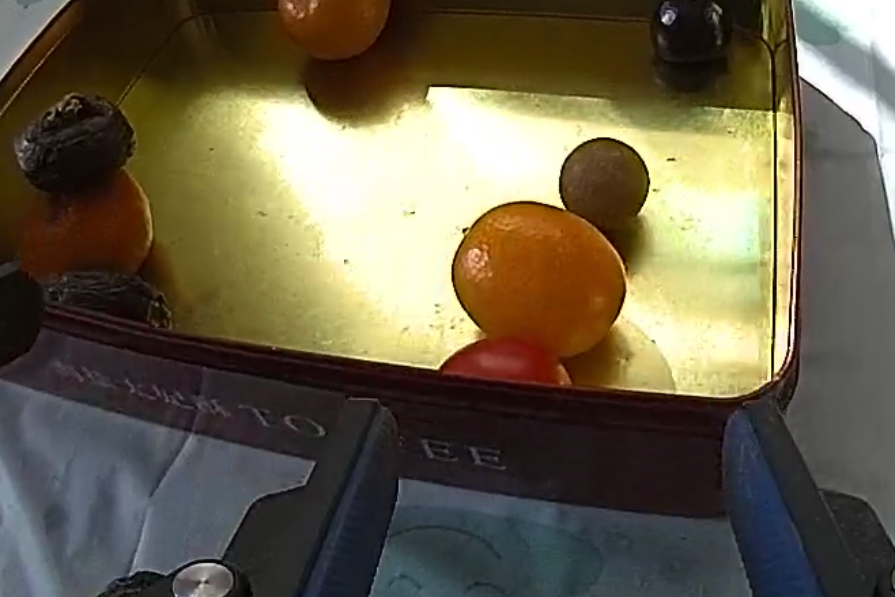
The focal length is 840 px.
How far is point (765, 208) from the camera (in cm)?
23.4
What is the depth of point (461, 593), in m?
0.17
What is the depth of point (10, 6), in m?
0.35
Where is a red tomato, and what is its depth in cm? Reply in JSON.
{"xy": [521, 354], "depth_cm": 17.5}
